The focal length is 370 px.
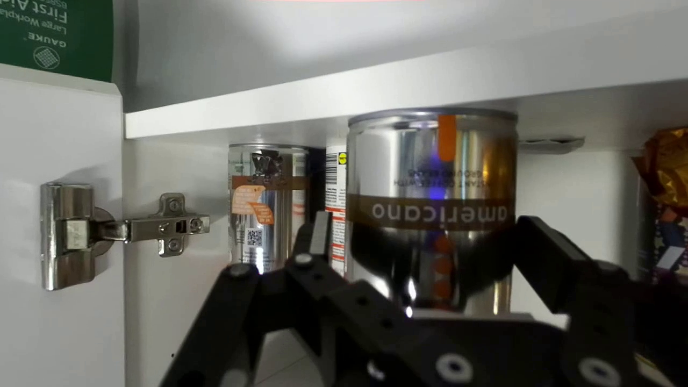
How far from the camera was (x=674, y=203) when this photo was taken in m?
0.173

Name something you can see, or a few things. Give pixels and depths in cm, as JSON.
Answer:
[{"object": "americano coffee tin", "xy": [432, 209], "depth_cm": 13.8}]

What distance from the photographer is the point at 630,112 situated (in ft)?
0.441

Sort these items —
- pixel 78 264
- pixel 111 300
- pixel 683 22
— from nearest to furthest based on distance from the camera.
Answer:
pixel 683 22, pixel 78 264, pixel 111 300

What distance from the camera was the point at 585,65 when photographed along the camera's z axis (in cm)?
10.0

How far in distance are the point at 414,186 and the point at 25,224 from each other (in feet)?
0.788

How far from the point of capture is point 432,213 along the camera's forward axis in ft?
0.452

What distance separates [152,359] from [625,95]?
0.341 meters

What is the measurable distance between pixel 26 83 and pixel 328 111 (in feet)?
0.656

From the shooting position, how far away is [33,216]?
23.0 centimetres

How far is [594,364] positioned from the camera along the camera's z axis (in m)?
0.072

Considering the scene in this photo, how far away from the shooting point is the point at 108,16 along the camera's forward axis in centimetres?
74.0

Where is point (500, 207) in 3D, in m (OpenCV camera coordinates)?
(0.063, 0.006, 0.144)

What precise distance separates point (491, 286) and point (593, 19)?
302 millimetres

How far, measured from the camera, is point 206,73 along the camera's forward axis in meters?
0.672

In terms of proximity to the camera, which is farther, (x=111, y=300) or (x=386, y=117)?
(x=111, y=300)

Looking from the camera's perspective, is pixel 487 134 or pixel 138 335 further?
pixel 138 335

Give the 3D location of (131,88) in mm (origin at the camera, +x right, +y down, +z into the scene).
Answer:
(-475, -240, 848)
